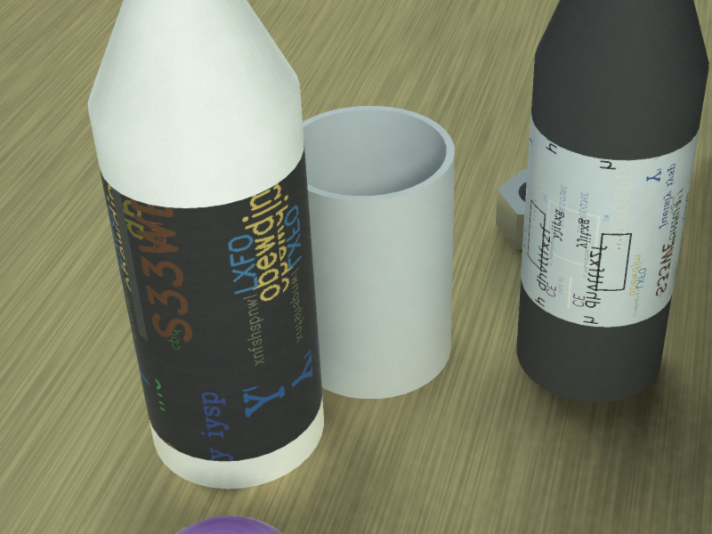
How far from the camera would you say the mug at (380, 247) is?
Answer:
44.0 cm.
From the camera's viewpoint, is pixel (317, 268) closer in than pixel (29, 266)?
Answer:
Yep.
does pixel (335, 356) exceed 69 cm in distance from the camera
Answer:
Nope.
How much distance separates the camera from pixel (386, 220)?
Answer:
43.3 cm.
